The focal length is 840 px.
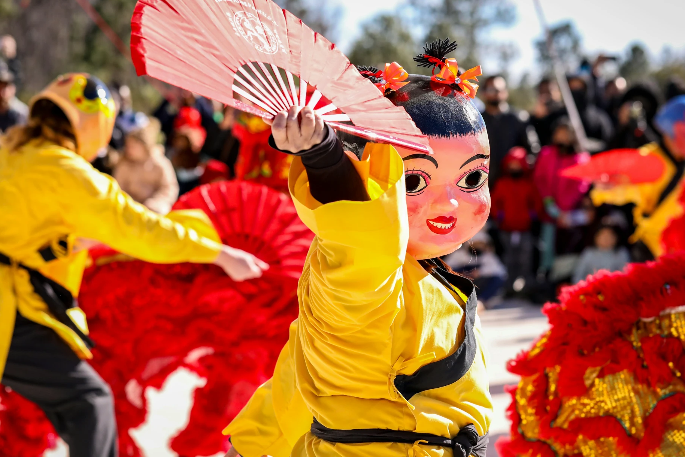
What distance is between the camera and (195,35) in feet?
4.02

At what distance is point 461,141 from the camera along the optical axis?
1507 millimetres

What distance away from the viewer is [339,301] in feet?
4.28

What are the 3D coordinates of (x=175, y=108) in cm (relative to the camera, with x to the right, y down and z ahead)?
(-173, -124, 877)

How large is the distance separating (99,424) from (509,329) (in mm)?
4201

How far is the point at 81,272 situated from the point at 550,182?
5.42 m

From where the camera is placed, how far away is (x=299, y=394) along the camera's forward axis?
5.38ft

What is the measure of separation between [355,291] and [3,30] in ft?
84.0

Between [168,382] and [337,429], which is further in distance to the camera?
[168,382]

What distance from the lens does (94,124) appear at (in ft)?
9.48

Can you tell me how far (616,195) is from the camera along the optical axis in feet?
14.9

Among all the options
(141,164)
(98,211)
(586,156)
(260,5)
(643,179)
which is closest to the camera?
(260,5)

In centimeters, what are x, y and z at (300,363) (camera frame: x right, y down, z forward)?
(-8, 25, 155)

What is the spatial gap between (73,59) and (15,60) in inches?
664

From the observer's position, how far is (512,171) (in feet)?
26.0

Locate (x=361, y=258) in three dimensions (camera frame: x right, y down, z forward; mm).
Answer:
(27, 44, 1226)

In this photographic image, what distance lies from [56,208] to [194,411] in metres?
1.08

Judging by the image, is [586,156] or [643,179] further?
[586,156]

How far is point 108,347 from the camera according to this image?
3235 mm

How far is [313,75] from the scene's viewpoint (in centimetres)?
117

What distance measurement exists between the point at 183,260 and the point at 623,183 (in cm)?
264

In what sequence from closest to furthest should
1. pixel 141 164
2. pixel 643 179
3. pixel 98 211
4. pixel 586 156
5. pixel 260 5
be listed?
pixel 260 5
pixel 98 211
pixel 643 179
pixel 141 164
pixel 586 156

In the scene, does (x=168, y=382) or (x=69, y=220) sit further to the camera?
(x=168, y=382)
